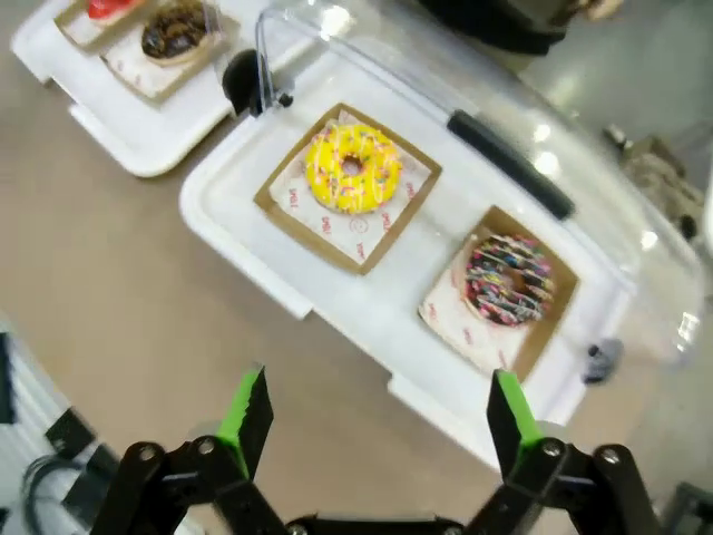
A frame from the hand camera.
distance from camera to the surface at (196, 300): 37.7 cm
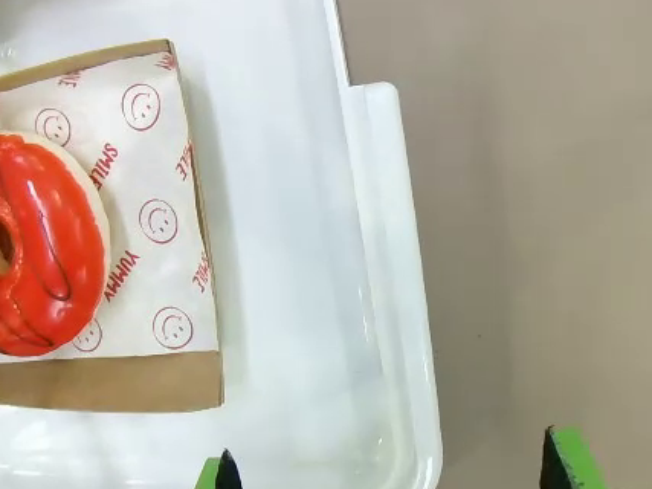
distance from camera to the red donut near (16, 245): 18.6 cm
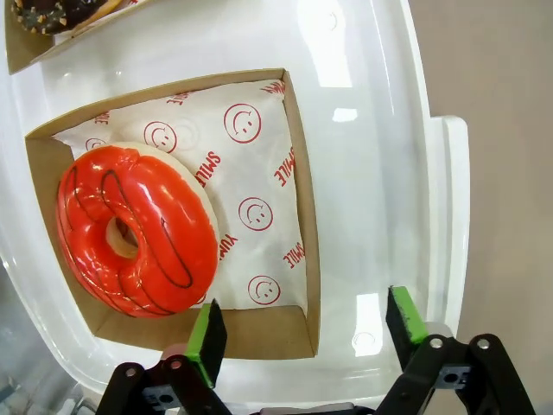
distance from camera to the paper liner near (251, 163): 14.2 cm
